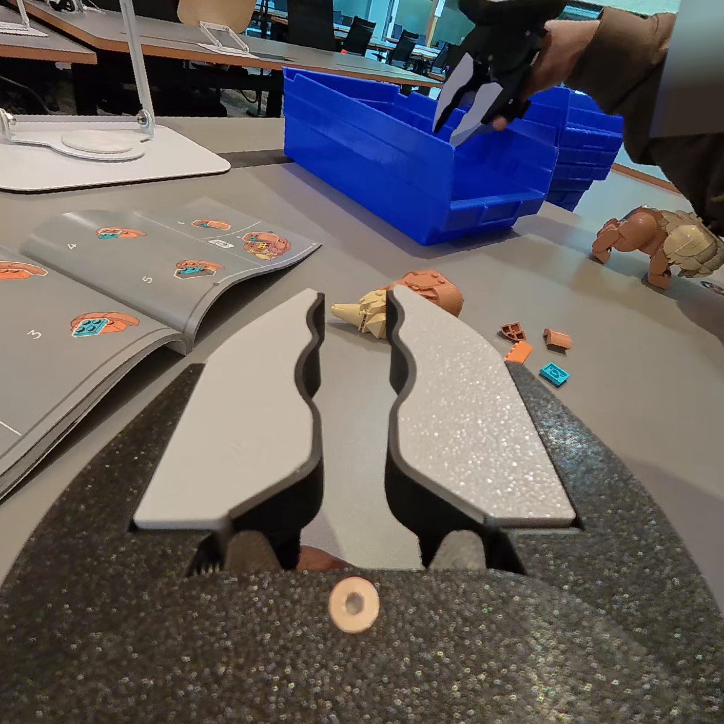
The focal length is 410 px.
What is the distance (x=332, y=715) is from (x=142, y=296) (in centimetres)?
23.7

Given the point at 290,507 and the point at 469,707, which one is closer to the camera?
the point at 469,707

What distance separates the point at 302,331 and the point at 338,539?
110 millimetres

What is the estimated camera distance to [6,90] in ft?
3.912

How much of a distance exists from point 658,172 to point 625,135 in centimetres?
147.9

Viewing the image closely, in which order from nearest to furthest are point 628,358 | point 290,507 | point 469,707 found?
point 469,707, point 290,507, point 628,358

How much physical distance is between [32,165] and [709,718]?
488mm

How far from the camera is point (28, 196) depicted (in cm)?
31.2

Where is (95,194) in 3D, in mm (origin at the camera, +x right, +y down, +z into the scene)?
(-230, -145, 339)

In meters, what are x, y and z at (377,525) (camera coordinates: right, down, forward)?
(0.006, 0.070, 0.188)

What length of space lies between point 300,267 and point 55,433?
0.208 metres

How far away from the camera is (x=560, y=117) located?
61.6cm

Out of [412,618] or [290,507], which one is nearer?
[412,618]

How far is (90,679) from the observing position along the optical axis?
4.7cm

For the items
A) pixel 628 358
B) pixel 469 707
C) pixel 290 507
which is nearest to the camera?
pixel 469 707

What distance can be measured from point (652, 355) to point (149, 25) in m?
2.290

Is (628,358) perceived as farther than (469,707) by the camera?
Yes

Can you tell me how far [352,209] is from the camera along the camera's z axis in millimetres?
449

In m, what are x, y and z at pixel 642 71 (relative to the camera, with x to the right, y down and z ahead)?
(0.288, -0.300, 0.400)

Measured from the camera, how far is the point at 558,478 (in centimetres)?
7.1

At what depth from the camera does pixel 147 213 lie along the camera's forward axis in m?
0.320

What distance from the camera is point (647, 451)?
0.266 m

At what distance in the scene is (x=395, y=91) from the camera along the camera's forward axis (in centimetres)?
58.5
